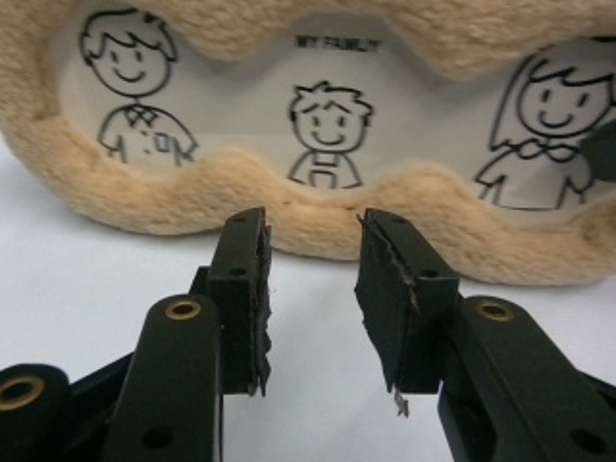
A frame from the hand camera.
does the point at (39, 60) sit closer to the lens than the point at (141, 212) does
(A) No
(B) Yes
(B) Yes

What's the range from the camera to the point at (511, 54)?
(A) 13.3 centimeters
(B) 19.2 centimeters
(A) 13.3 centimeters

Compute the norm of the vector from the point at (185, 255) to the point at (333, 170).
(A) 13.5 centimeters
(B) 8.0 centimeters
(B) 8.0 centimeters

